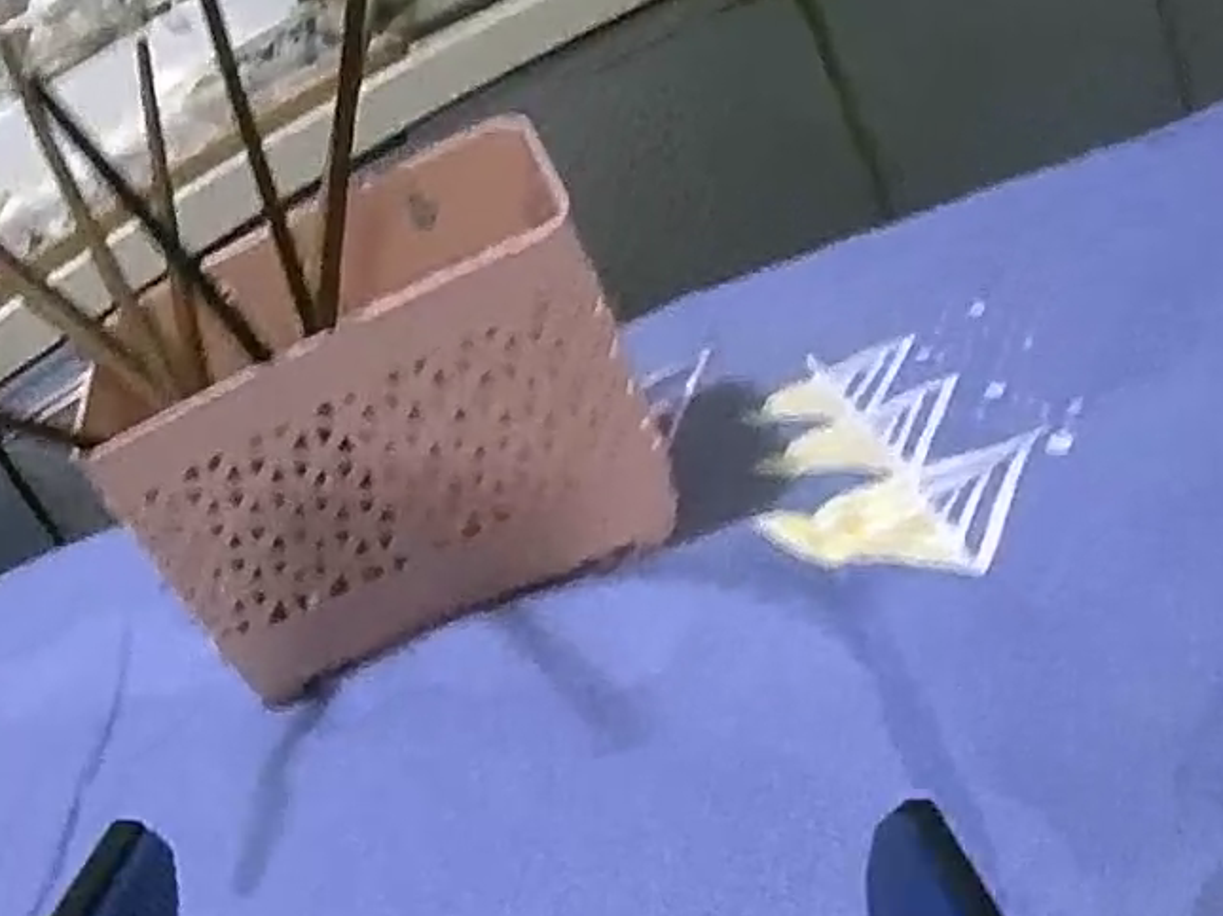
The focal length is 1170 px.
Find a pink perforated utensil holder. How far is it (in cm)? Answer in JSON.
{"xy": [463, 444], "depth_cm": 33.4}
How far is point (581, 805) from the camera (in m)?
0.28
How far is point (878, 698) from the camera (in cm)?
26.3
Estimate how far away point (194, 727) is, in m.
0.39
